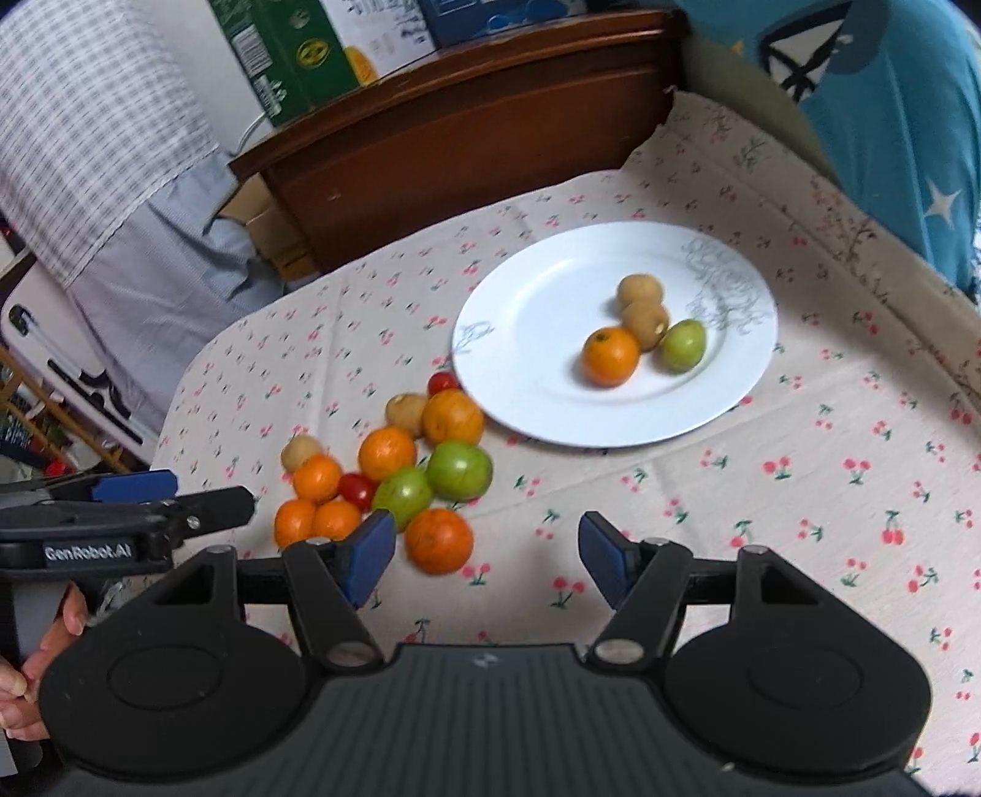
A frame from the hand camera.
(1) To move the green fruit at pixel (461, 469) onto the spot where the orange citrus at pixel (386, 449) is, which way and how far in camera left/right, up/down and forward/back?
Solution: 4.1 centimeters to the left; 0.7 centimeters up; 2.1 centimeters forward
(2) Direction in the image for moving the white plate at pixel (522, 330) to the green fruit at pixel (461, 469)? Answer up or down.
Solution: Down
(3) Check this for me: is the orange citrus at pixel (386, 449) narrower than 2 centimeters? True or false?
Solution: False
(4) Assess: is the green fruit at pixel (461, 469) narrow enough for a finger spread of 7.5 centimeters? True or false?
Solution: True
